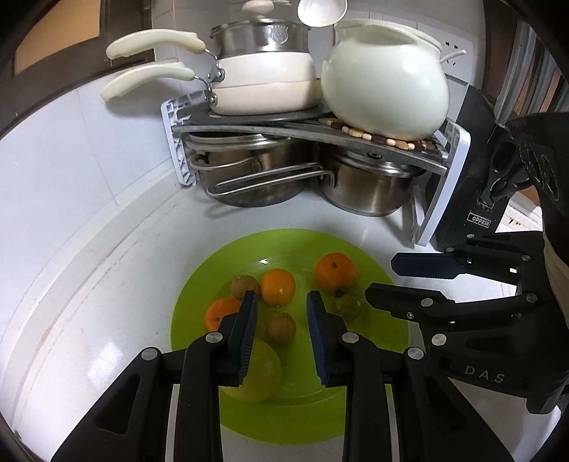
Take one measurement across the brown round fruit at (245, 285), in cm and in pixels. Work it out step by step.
Actual span ≈ 2.7 cm
Edge pixels: (230, 290), (258, 282)
Span in the image = √((258 - 230)² + (290 - 282)²) = 29 px
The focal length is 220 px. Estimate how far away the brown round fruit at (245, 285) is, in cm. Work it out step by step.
Distance = focal length × actual span / span in the image = 220 × 2.7 / 29 = 20.5 cm
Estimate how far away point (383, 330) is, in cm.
17.3
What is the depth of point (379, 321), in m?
0.181
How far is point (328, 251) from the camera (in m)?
0.241
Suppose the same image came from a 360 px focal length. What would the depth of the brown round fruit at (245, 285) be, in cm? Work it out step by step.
Distance = focal length × actual span / span in the image = 360 × 2.7 / 29 = 33.5 cm
